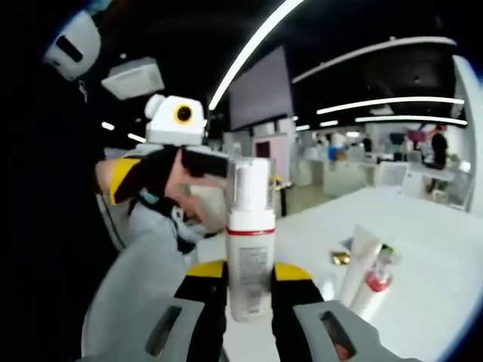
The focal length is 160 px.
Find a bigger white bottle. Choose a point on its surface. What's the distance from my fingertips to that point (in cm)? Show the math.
Where the fingertips would meet: at (264, 254), depth ~ 12.8 cm
Bigger white bottle: at (250, 188), depth ~ 8.3 cm
Ahead = object depth - fingertip depth = 8.3 - 12.8 = -4.5 cm
Right of the fingertips ~ -1.1 cm
Down from the fingertips ~ -5.6 cm
Distance = sqrt(ahead**2 + right**2 + down**2) = sqrt((-4.5)**2 + (-1.1)**2 + (-5.6)**2) = 7.3 cm
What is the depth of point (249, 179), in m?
0.08
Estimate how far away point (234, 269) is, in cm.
8.7
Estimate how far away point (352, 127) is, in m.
4.08
